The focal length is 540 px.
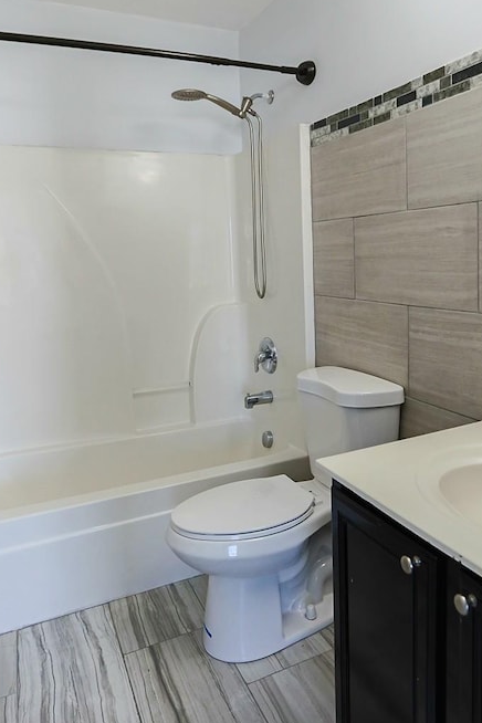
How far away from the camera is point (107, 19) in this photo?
2519 millimetres

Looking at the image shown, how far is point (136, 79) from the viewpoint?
103 inches

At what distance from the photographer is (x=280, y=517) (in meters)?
1.71

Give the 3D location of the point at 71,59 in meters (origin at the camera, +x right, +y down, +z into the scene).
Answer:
(-0.81, -1.45, 2.50)

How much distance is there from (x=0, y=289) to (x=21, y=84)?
0.96 meters

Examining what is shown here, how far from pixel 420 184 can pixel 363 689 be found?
1.33 meters

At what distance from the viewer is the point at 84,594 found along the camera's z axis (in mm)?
2149

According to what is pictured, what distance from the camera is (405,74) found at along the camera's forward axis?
5.24 feet

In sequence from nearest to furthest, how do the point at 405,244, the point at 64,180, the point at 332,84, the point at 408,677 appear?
the point at 408,677, the point at 405,244, the point at 332,84, the point at 64,180

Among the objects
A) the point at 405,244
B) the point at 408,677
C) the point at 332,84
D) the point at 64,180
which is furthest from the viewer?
the point at 64,180

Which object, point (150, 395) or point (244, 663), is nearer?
point (244, 663)

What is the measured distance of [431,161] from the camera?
1524 millimetres

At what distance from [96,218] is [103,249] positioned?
156 mm

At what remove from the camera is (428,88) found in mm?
1504

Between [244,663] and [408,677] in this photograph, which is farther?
[244,663]

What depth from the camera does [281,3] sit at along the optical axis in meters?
2.29

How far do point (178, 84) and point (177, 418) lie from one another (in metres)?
1.77

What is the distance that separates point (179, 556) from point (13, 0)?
248 cm

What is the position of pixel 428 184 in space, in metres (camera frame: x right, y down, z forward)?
(0.57, -0.54, 1.55)

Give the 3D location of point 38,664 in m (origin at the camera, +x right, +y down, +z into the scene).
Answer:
(-0.64, 0.96, 1.90)

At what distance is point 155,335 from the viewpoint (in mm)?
2880

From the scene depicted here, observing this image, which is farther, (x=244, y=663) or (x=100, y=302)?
(x=100, y=302)

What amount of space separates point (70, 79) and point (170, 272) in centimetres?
105
